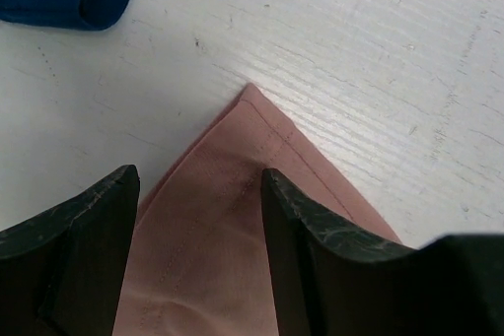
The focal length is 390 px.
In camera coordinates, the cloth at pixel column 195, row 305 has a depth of 16 cm.
